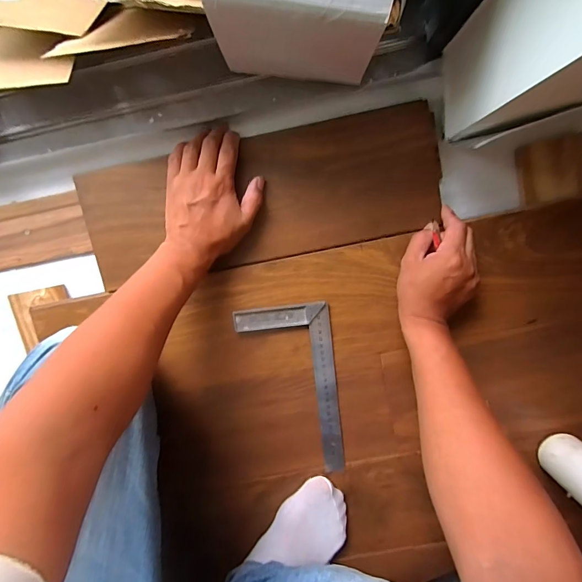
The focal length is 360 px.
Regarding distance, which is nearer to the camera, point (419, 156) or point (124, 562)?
point (124, 562)

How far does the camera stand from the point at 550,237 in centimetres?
45.9

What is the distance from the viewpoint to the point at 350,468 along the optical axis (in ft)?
1.700

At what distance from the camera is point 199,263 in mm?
414

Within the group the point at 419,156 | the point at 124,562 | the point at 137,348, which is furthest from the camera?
the point at 419,156

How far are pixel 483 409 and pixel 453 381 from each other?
1.44 inches

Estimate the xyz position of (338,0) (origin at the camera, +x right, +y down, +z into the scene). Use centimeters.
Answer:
(3.7, -22.4, 28.0)

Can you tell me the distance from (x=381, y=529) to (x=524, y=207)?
0.497 metres

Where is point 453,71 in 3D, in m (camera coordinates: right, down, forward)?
(0.179, -0.242, 0.400)

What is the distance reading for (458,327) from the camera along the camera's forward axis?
478 mm

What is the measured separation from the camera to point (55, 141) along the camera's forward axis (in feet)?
1.475

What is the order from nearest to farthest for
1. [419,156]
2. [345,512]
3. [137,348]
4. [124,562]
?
[137,348] < [124,562] < [419,156] < [345,512]

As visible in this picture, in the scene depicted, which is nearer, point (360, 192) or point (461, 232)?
point (461, 232)

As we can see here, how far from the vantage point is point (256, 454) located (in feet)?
1.713

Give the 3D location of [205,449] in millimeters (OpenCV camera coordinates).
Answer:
(-122, 227, 519)

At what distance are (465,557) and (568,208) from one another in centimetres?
41.4

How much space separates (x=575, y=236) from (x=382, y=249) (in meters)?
0.244

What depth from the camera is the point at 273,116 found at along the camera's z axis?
0.454m

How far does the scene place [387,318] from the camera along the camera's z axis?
480 millimetres

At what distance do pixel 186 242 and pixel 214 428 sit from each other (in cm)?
27.2

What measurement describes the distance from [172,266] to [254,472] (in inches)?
12.88

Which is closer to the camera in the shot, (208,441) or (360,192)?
(360,192)

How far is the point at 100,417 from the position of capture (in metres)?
0.279
